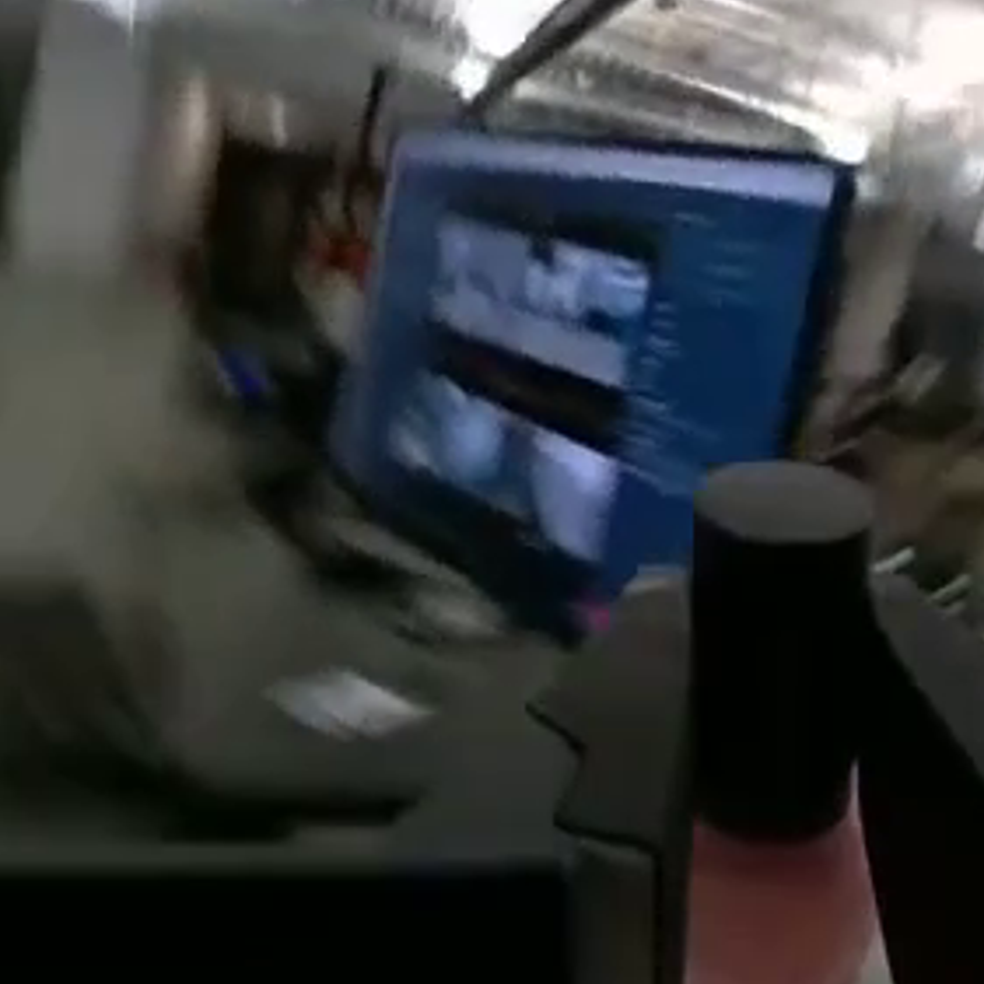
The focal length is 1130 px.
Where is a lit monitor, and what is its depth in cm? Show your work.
Position in the image: (579, 404)
Opposite edges: (520, 622), (632, 142)
Span in the image = sqrt((632 - 520)**2 + (622 - 142)**2) = 493 px
Actual span ~ 43.5 cm
Depth = focal length * actual span / span in the image = 1130 * 43.5 / 493 = 99.7 cm
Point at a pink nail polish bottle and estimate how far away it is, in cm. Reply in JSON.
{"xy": [768, 838], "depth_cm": 9.6}
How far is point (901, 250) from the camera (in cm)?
482.0
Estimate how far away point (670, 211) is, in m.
0.875
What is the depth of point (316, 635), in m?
1.154
